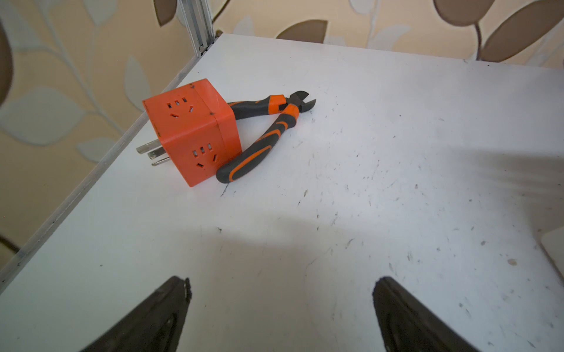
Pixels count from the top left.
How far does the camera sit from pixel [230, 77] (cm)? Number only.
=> 29.6
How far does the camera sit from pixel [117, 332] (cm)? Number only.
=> 6.2
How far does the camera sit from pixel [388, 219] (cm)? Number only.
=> 17.3
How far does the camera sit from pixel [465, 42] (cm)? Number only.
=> 33.0
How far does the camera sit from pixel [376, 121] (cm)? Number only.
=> 24.5
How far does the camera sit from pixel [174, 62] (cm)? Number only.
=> 35.7
